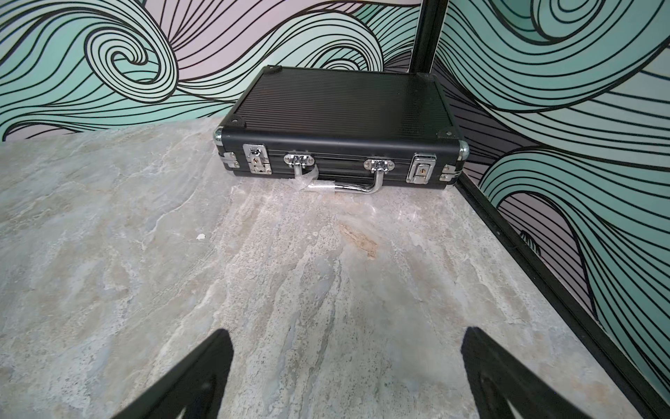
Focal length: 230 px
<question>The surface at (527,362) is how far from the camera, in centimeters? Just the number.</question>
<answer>19.3</answer>
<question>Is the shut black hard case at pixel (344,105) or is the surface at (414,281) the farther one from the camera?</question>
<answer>shut black hard case at pixel (344,105)</answer>
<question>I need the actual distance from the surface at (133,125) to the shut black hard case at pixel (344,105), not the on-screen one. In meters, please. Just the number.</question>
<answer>0.377</answer>
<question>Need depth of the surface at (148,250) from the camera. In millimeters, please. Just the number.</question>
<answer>236</answer>
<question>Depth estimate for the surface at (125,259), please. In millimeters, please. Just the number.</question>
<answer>229</answer>
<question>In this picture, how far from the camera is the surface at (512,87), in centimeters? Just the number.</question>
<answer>30.9</answer>
